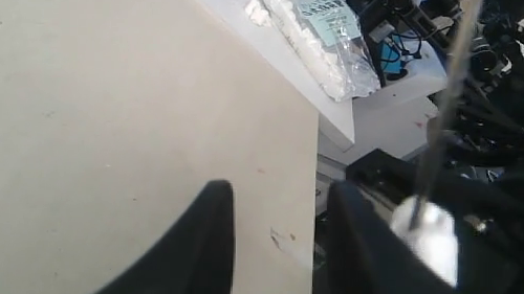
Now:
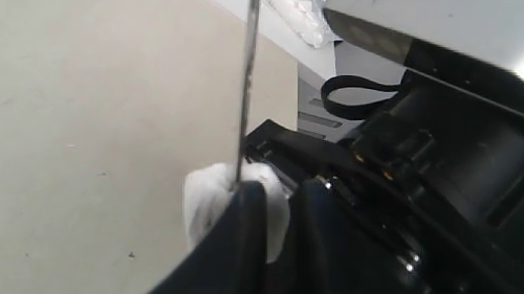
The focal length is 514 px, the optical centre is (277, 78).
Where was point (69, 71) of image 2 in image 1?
[110, 90]
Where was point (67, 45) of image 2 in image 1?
[110, 64]
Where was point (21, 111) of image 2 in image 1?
[63, 123]
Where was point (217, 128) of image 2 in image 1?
[243, 167]
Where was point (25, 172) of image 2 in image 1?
[62, 185]
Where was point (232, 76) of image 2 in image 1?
[258, 118]
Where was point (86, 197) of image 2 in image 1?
[117, 220]
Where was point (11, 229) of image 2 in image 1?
[43, 243]
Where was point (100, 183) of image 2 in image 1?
[131, 207]
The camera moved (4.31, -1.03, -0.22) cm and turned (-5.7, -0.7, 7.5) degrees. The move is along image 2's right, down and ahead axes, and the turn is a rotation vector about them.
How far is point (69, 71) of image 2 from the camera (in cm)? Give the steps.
Match in image 1: (110, 90)
Lens distortion: small
Corrected for the turn = (110, 90) rotated by (5.7, 0.7, -7.5) degrees = (116, 60)
Disparity in x = 116 − 69 = 47 px
Pixels from centre = 116 − 277 = -161 px
Depth = (focal length × move right − pixels from centre × move ahead) / disparity = (514 × 4.31 − (-161) × (-0.22)) / 47 = (2215.34 − 35.42) / 47 = 2179.92 / 47 = 46.4 cm
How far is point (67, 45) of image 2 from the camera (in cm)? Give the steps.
Match in image 1: (110, 64)
Lens distortion: small
Corrected for the turn = (110, 64) rotated by (5.7, 0.7, -7.5) degrees = (112, 34)
Disparity in x = 112 − 67 = 45 px
Pixels from centre = 112 − 277 = -165 px
Depth = (focal length × move right − pixels from centre × move ahead) / disparity = (514 × 4.31 − (-165) × (-0.22)) / 45 = (2215.34 − 36.3) / 45 = 2179.04 / 45 = 48.4 cm
